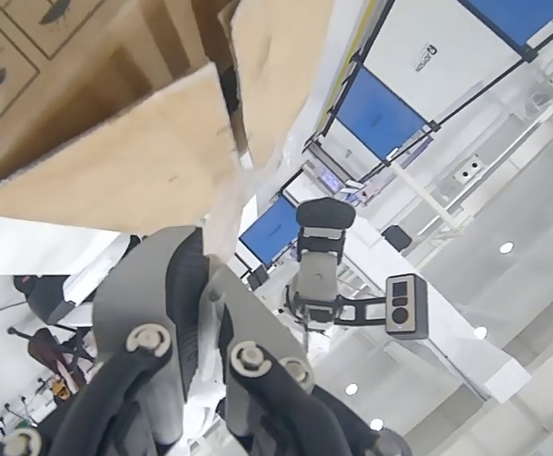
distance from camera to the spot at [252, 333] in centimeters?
9.9 centimeters
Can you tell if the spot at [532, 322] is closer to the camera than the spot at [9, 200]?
no
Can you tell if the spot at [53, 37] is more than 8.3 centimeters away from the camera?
yes
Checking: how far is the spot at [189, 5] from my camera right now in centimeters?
16.5 centimeters
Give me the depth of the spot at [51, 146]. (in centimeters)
15.1 centimeters
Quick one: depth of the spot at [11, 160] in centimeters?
13.7 centimeters
